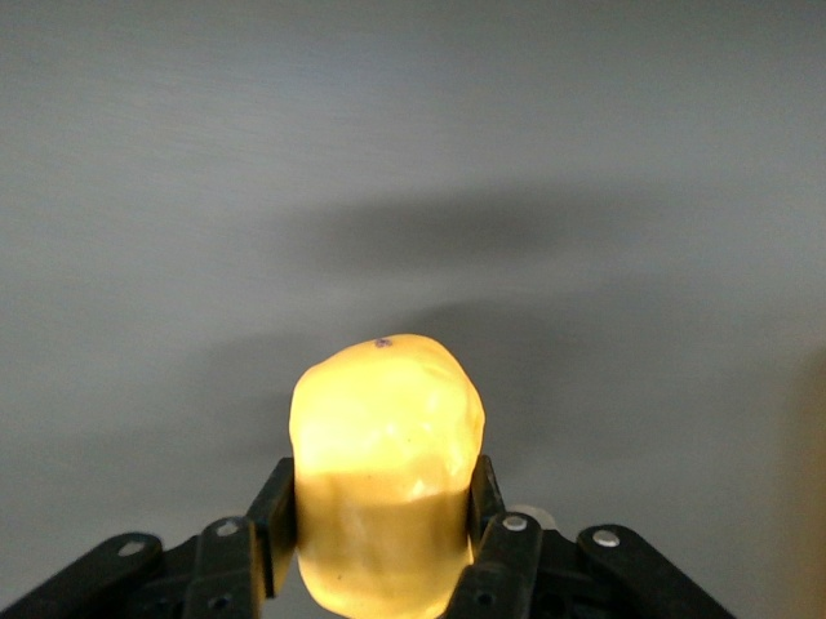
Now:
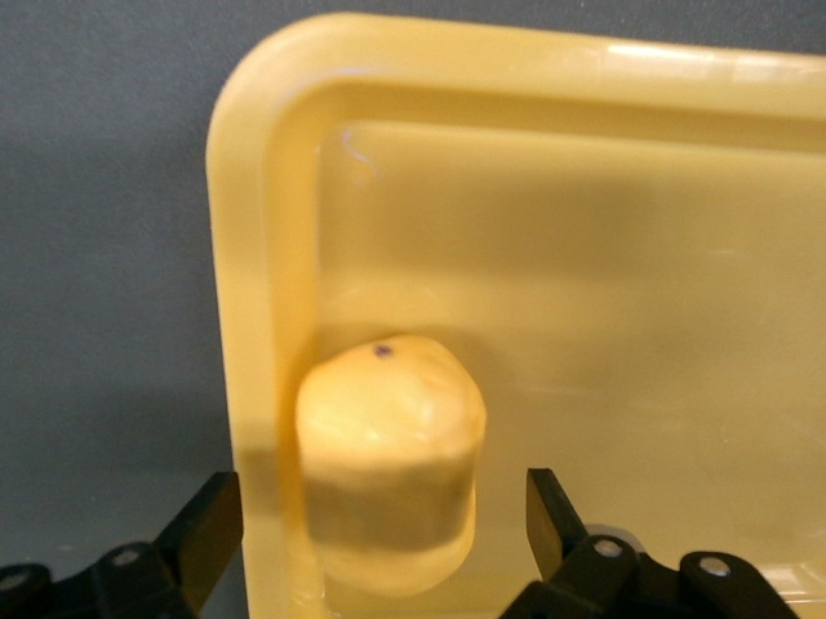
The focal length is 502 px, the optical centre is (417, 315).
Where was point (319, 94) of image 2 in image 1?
out of view
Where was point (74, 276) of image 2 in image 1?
[735, 484]
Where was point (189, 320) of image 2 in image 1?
[794, 494]
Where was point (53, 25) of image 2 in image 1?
[756, 357]
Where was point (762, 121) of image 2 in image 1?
out of view
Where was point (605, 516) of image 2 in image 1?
out of view
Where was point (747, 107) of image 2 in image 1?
out of view
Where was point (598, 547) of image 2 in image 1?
on the gripper
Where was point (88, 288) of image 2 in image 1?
[742, 489]
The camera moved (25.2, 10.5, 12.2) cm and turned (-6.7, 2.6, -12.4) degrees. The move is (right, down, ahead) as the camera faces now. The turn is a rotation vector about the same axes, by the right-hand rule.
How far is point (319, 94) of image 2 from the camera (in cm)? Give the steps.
Same point in image 1: out of view, so can't triangulate
Depth by eye ≈ 13.1 cm
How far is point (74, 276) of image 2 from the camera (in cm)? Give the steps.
Same point in image 1: (735, 484)
Lens distortion: small
Corrected for the turn = (735, 484) rotated by (6.7, -2.6, 12.4) degrees = (658, 475)
Disparity in x = 658 − 74 = 584 px
Pixels from centre = 658 − 417 = 241 px
Depth = (focal length × move right − pixels from centre × move ahead) ÷ disparity = (502 × 25.2 − 241 × 12.2) ÷ 584 = (12650.4 − 2940.2) ÷ 584 = 9710.2 ÷ 584 = 16.6 cm
